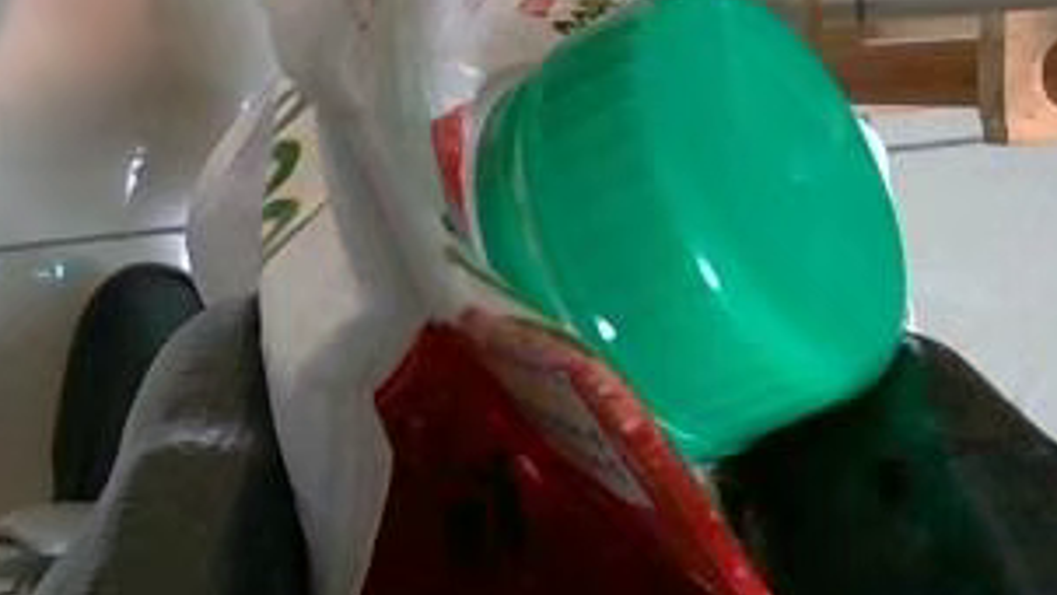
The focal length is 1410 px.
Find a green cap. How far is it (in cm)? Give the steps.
Location: (684, 197)
Edge pixels: (551, 60), (871, 379)
Size in the image = sqrt((871 - 551)^2 + (379 - 60)^2) = 452 px
Actual size ≈ 2.4 cm
Distance = focal length * actual size / size in the image = 1410 * 2.4 / 452 = 7.5 cm
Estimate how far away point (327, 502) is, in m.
0.07
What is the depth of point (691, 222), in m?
0.07
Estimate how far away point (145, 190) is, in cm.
62.8
